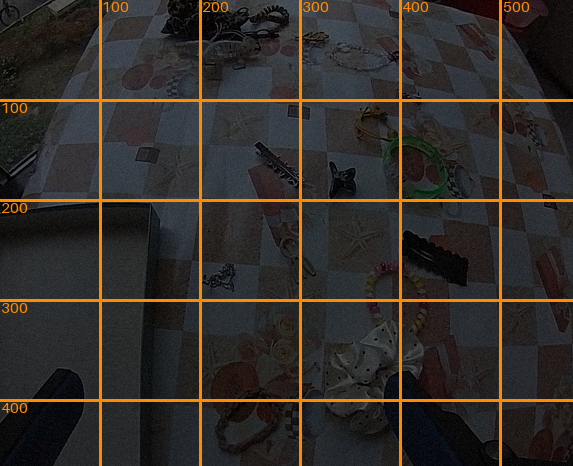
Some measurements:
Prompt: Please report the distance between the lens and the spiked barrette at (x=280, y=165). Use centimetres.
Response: 36.6

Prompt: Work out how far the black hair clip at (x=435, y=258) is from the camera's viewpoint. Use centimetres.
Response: 34.5

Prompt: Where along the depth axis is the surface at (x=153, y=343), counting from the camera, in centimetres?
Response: 29.6

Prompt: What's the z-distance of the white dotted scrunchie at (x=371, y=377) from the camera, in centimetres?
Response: 27.0

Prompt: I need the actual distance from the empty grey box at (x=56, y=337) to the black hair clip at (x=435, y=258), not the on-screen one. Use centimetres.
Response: 38.3

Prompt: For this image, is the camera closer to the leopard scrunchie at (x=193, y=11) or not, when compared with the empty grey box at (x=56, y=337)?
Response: no

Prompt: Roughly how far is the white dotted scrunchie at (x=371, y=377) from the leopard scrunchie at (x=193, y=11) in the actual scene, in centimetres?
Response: 49.8

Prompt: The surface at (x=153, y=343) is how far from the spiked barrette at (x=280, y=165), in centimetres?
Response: 21.5

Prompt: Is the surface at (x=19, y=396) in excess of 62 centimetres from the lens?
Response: no

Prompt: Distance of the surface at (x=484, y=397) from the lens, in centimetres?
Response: 29.7

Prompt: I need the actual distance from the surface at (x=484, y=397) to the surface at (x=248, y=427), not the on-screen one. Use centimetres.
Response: 23.8

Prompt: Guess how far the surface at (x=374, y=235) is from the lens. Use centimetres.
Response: 35.3

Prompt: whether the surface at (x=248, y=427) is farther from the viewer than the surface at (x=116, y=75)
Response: no

